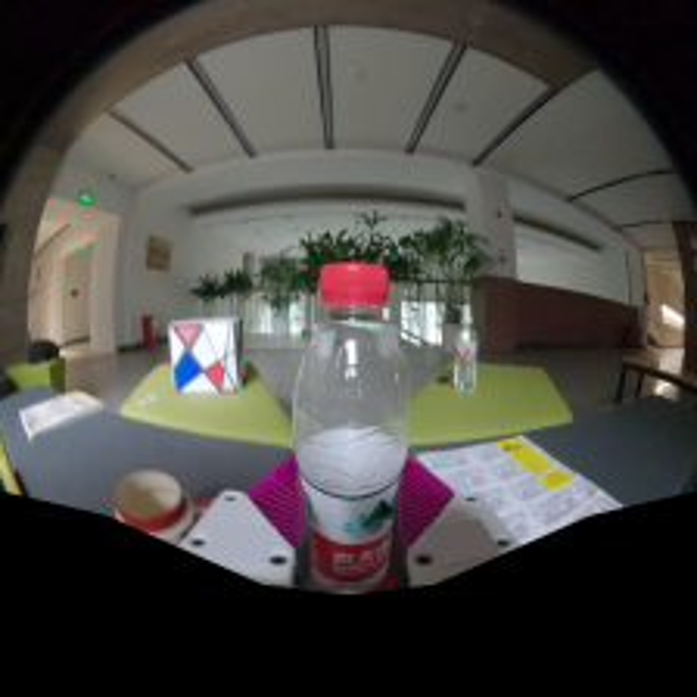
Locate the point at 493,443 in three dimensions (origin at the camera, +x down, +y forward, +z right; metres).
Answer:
(0.176, 0.427, 0.265)

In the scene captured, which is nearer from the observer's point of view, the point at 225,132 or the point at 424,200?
the point at 225,132

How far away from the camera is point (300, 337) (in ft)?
19.51

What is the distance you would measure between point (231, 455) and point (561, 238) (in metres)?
8.30

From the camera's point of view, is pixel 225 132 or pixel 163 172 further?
pixel 163 172

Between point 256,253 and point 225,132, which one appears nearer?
point 225,132

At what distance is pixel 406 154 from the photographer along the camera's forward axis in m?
3.27

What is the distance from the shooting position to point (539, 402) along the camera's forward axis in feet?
2.06

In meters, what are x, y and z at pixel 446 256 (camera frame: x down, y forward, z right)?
(-1.268, 3.483, 1.358)

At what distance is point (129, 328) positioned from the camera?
3.72 m

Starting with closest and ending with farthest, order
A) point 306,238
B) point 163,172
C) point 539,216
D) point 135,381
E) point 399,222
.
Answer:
1. point 135,381
2. point 163,172
3. point 539,216
4. point 399,222
5. point 306,238

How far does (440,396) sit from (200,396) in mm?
693

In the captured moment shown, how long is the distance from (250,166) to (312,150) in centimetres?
109.5

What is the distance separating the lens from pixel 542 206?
13.300ft

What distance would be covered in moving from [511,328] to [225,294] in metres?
5.91

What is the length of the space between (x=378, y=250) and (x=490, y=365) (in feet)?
9.12

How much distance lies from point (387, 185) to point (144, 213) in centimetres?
477.6

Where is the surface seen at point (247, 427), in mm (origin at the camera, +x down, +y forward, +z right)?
(169, 530, -215)

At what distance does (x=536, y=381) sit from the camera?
2.743 feet

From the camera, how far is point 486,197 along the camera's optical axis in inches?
134.75

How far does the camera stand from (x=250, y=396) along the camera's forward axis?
727mm

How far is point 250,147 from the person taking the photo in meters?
2.98

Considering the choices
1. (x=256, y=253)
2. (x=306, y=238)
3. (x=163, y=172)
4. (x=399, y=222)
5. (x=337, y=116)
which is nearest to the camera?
(x=337, y=116)
